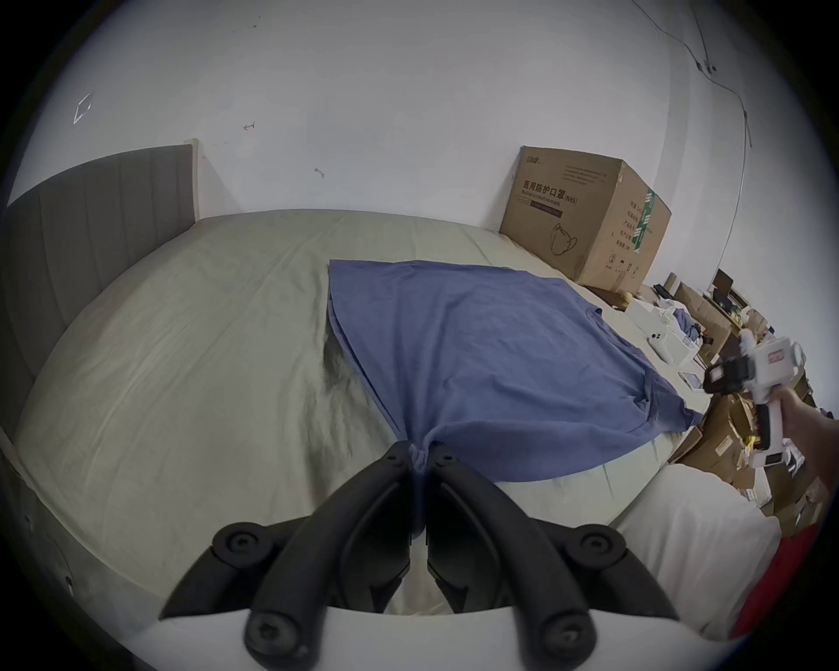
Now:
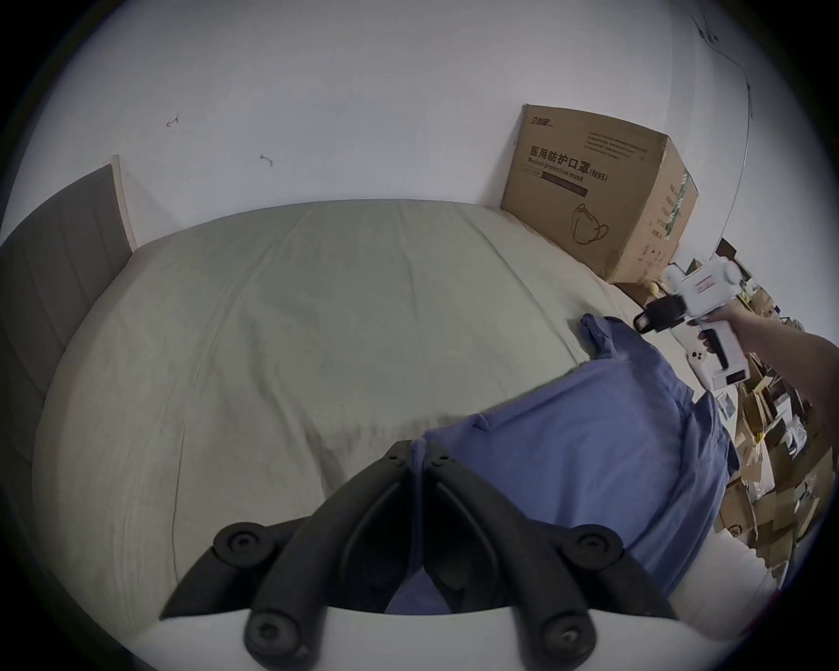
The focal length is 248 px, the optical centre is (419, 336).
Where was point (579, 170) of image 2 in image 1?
[557, 196]
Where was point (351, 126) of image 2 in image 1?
[385, 157]
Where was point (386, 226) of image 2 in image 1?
[403, 229]
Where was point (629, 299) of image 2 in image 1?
[600, 299]
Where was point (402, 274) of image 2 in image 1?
[410, 250]
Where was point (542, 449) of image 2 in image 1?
[478, 317]
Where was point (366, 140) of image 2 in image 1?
[395, 168]
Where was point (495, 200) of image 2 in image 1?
[495, 225]
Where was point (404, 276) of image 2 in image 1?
[411, 251]
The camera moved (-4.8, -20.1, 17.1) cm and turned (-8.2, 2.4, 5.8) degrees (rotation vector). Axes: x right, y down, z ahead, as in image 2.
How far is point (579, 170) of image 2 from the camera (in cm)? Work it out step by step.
Match in image 1: (557, 196)
Lens distortion: too large to triangulate
Depth ≈ 57.5 cm
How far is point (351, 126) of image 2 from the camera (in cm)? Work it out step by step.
Match in image 1: (385, 157)
Lens distortion: too large to triangulate
Depth ≈ 58.3 cm
